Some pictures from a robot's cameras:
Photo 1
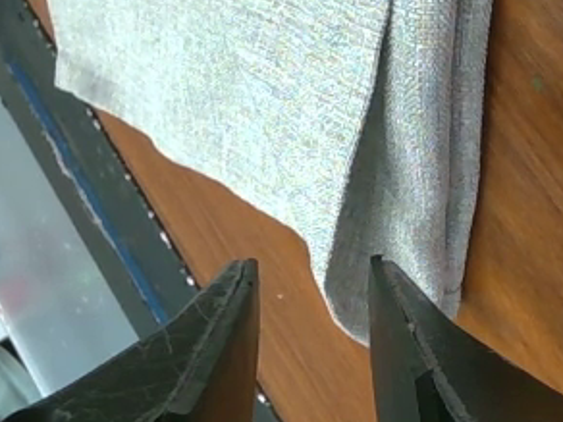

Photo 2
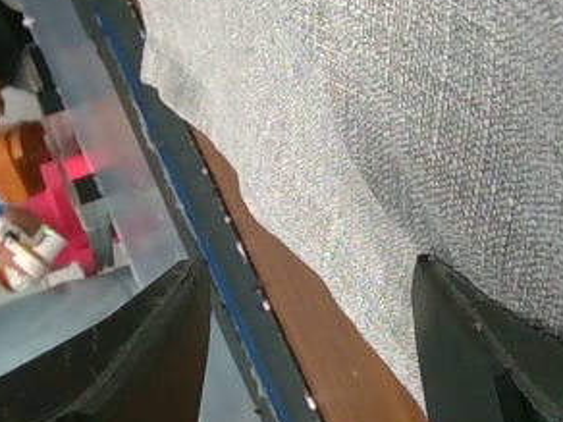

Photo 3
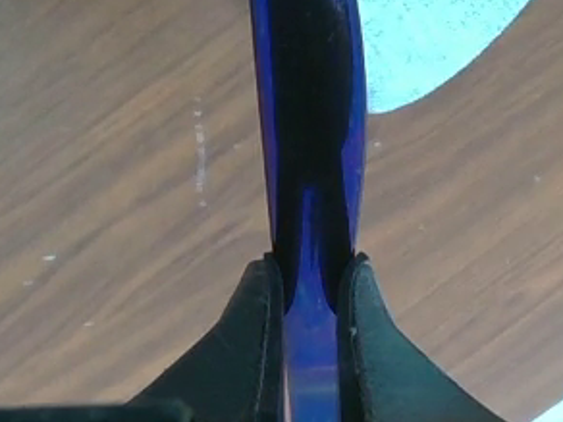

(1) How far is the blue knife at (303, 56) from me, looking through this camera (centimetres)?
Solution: ~11.7 cm
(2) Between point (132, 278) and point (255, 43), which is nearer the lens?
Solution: Point (255, 43)
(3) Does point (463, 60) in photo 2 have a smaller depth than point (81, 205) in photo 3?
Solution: Yes
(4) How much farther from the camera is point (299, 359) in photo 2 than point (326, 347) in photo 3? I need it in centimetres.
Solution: 15.2 cm
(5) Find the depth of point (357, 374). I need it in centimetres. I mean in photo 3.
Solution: ~8.8 cm
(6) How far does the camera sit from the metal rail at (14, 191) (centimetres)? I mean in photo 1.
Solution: ~56.8 cm
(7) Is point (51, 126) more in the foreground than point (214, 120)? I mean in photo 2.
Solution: No
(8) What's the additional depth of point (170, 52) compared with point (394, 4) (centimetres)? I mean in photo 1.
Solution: ~11.9 cm
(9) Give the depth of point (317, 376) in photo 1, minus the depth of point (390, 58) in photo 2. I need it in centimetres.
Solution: 18.3 cm
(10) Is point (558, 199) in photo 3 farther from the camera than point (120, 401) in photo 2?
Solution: Yes
